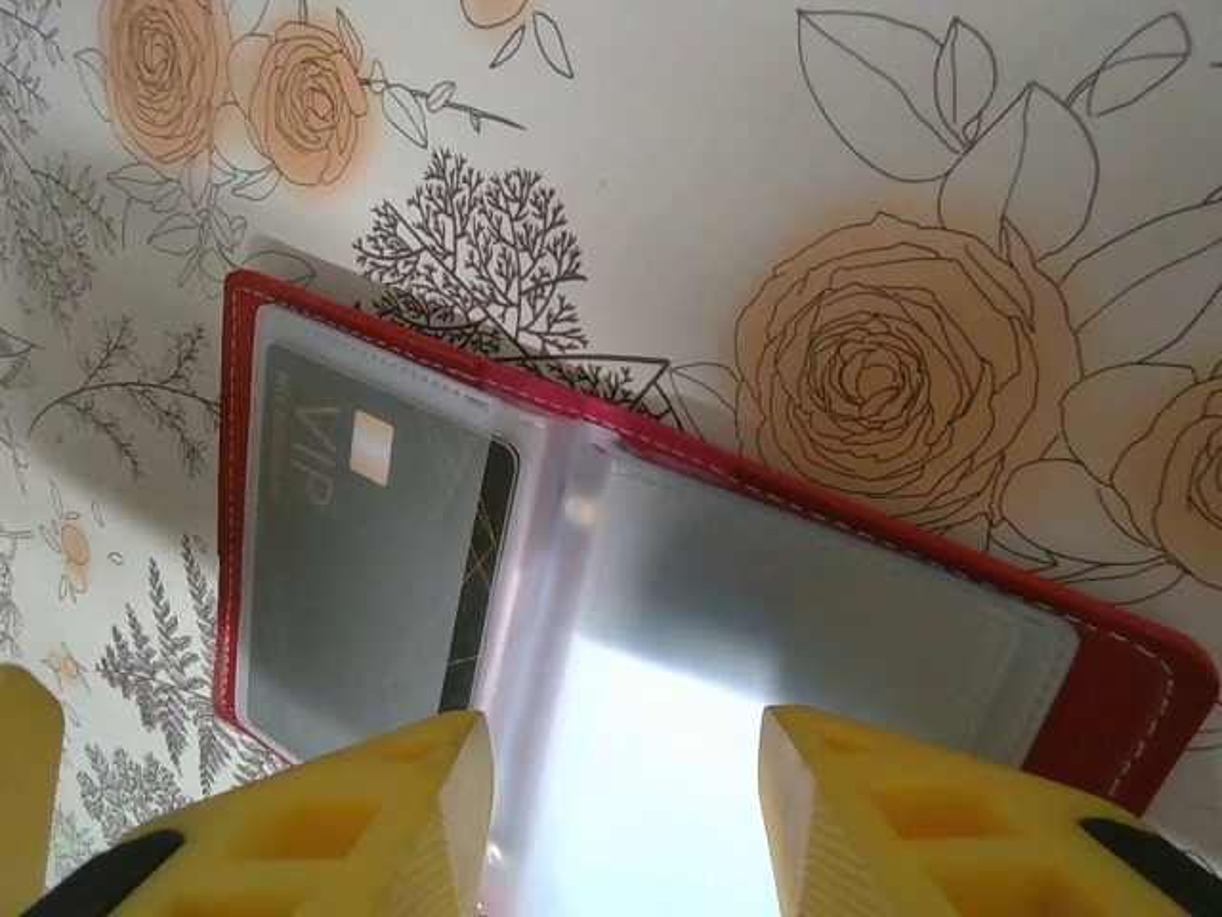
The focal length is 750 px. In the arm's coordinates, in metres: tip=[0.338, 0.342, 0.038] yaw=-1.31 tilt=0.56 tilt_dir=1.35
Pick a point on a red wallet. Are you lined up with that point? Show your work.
Red wallet: at (684, 587)
Where the gripper would land: (686, 679)
Error right in the picture ≈ 0.000 m
Error up in the picture ≈ 0.015 m
Picture right, in the arm's axes = (cos(yaw), sin(yaw)) = (cos(-1.31), sin(-1.31)) = (0.258, -0.966)
Picture up, in the arm's axes = (-sin(yaw), cos(yaw)) = (0.966, 0.258)
Move = error right · picture right + error up · picture up = 0.000 · (0.258, -0.966) + 0.015 · (0.966, 0.258) = (0.014, 0.004) m
New position = tip + move = (0.338, 0.342) + (0.014, 0.004) = (0.352, 0.346) m
Length of the move = √(0.014² + 0.004²) = 0.015 m
Lined up (within 0.02 m)? 0.015 < 0.02, so yes
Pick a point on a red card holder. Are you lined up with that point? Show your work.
Red card holder: at (1135, 688)
Where the gripper would land: (686, 679)
Error right in the picture ≈ 0.054 m
Error up in the picture ≈ 0.010 m
Picture right, in the arm's axes = (cos(yaw), sin(yaw)) = (cos(-1.31), sin(-1.31)) = (0.258, -0.966)
Picture up, in the arm's axes = (-sin(yaw), cos(yaw)) = (0.966, 0.258)
Move = error right · picture right + error up · picture up = 0.054 · (0.258, -0.966) + 0.010 · (0.966, 0.258) = (0.024, -0.050) m
New position = tip + move = (0.338, 0.342) + (0.024, -0.050) = (0.362, 0.292) m
Length of the move = √(0.024² + (-0.050)²) = 0.055 m
Lined up (within 0.02 m)? 0.055 ≥ 0.02, so no
